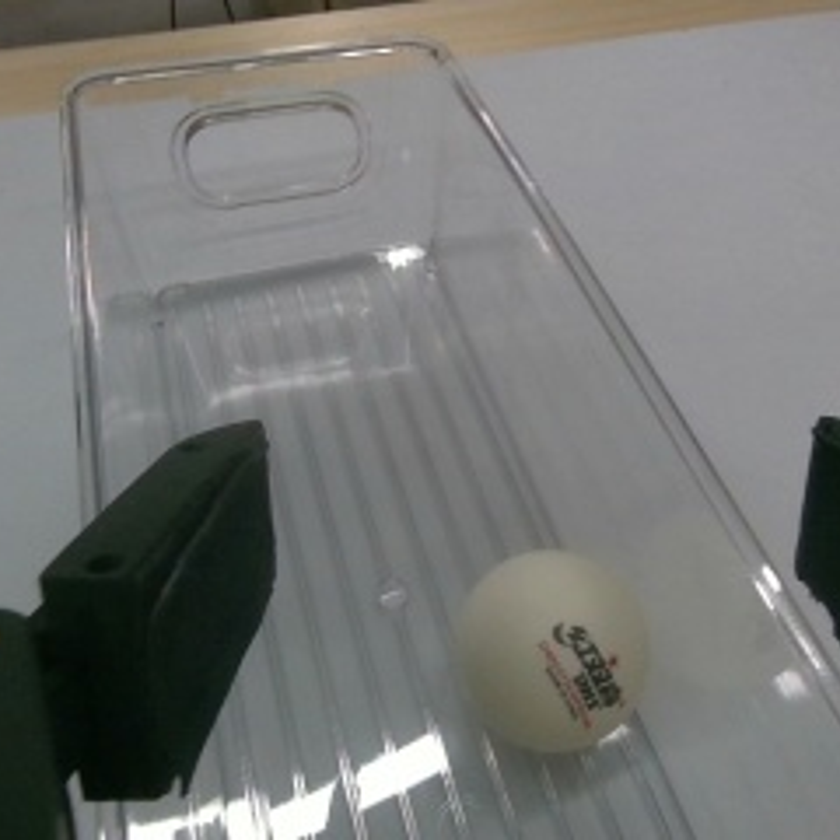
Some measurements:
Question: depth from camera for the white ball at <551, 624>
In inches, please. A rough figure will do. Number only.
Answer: 6

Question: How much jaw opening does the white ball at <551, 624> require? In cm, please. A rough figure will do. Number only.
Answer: 4

